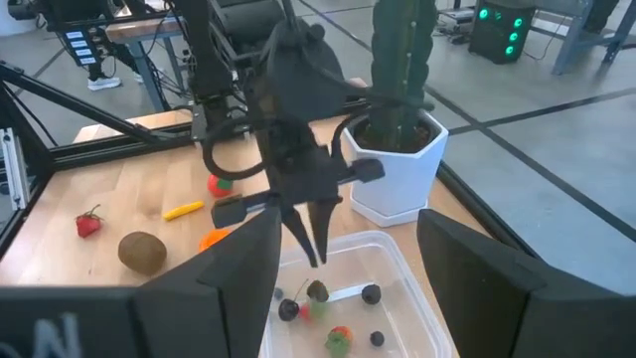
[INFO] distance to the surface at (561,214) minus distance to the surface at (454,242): 150.0 cm
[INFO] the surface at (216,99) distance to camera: 67.5 cm
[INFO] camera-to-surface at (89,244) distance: 49.2 cm
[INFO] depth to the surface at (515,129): 219.6 cm
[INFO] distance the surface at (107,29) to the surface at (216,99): 141.7 cm
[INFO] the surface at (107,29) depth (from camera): 163.6 cm
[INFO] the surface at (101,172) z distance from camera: 64.0 cm
